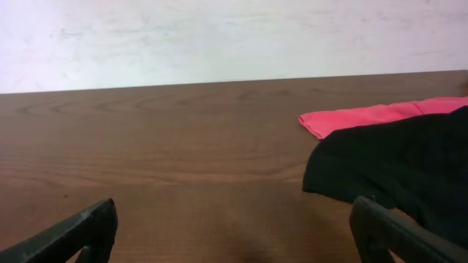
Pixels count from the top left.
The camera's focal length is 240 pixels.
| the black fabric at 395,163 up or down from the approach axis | Down |
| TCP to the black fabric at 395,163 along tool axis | 7.8 inches |
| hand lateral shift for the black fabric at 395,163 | Right: 8.6 inches |
